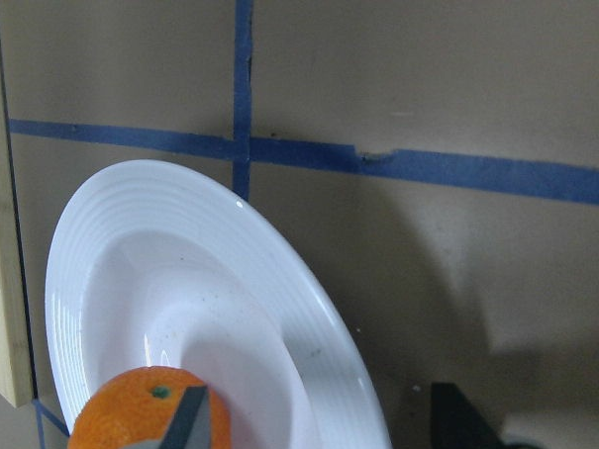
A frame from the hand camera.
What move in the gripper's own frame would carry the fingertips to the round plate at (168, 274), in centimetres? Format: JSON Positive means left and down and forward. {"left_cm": 6.6, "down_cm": -3.6, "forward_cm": 5.8}
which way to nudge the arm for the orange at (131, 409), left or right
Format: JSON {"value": "left"}
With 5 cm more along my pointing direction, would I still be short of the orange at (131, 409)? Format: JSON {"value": false}
